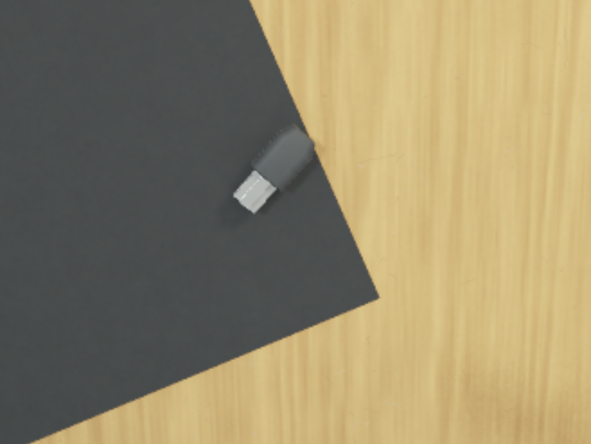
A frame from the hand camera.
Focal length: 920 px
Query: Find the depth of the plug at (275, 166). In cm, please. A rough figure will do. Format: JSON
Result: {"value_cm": 39}
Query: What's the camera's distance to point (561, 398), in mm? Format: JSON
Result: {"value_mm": 425}
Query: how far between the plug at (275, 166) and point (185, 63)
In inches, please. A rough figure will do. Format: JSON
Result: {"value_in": 2}
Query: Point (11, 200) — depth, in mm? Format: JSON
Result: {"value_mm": 404}
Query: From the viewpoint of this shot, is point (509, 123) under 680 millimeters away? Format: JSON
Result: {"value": true}
